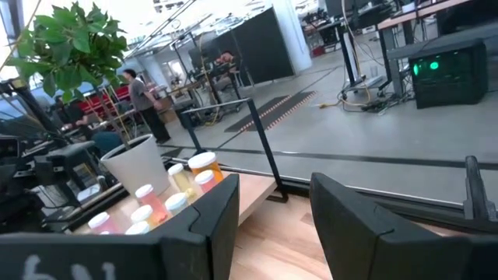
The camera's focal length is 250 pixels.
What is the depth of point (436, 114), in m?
2.104
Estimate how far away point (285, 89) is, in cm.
406.9
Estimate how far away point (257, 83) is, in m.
4.414
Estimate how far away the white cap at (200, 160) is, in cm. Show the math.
True span ≈ 4.6 cm
Endpoints: (188, 165), (215, 155)
Apparent span = √((215 - 188)² + (165 - 155)²) = 29 px
Distance = focal length · true span / apparent span = 250 · 4.6 / 29 = 39.7 cm
